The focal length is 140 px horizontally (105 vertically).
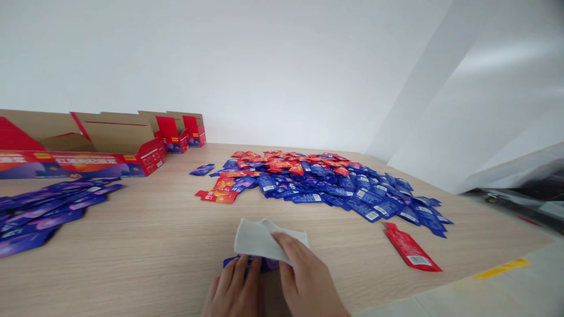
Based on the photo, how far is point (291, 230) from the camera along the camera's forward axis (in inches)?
14.06

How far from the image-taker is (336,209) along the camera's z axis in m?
0.464

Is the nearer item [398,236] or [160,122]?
[398,236]

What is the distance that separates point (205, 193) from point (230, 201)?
0.105 metres

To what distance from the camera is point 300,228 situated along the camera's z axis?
36.9cm

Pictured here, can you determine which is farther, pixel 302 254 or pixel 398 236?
pixel 398 236

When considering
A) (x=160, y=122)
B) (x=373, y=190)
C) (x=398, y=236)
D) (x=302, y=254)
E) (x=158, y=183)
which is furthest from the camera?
(x=160, y=122)

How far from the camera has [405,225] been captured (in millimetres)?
422

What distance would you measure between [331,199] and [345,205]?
1.89 inches

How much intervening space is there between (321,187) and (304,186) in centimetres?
6.9

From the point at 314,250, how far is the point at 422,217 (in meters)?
0.423

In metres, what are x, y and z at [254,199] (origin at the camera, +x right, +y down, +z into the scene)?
(-0.087, 0.186, 0.479)

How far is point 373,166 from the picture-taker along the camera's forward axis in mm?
1056

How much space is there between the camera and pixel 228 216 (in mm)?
383

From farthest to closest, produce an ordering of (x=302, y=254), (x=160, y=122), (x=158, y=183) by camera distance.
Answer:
(x=160, y=122) > (x=158, y=183) > (x=302, y=254)

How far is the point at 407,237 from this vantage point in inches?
14.77

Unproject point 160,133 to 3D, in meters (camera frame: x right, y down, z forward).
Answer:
(-0.633, -0.179, 0.729)

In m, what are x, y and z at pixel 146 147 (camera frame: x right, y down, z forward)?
(-0.522, -0.060, 0.537)

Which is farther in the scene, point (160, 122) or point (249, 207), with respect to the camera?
point (160, 122)

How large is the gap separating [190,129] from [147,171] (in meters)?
0.442

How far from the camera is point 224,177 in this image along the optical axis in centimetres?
57.3

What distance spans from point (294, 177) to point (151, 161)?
1.960 feet

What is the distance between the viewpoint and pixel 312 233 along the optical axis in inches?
14.04
